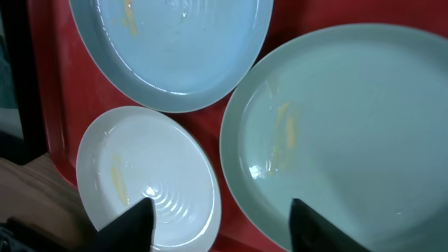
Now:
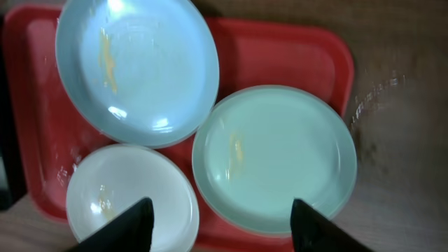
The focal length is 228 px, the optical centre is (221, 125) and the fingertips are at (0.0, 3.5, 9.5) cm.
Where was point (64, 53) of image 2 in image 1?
out of view
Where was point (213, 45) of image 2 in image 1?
out of view
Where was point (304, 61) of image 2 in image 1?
out of view
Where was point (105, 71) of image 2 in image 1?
[122, 9]
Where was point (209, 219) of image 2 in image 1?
[235, 220]
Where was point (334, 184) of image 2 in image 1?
out of view
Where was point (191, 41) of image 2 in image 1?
out of view
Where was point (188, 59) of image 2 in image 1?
out of view
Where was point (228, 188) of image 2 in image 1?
[267, 186]
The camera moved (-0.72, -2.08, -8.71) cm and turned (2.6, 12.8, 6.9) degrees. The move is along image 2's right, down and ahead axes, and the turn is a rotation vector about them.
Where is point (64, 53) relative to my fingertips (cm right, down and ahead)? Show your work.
Match in image 1: out of view, so can't triangulate
Depth by eye ≈ 25.3 cm
Right of the camera ≈ -17.7 cm
Down from the camera ≈ -8.1 cm
Offset = (right, down, depth) − fingertips = (-17.7, -8.1, 25.3) − (0.0, 3.5, 9.5) = (-17.7, -11.6, 15.8) cm
Between the fingers? no
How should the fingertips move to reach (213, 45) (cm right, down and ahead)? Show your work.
Match in image 1: out of view, so can't triangulate
Depth by eye ≈ 22.4 cm
Right of the camera = (x − centre x) × depth / focal length = (213 − 221) × 22.4 / 228 = -0.8 cm
Down from the camera = (y − centre y) × depth / focal length = (45 − 125) × 22.4 / 228 = -7.9 cm
Offset = (right, down, depth) − fingertips = (-0.8, -7.9, 22.4) − (0.0, 3.5, 9.5) = (-0.8, -11.4, 12.9) cm
Between the fingers? no
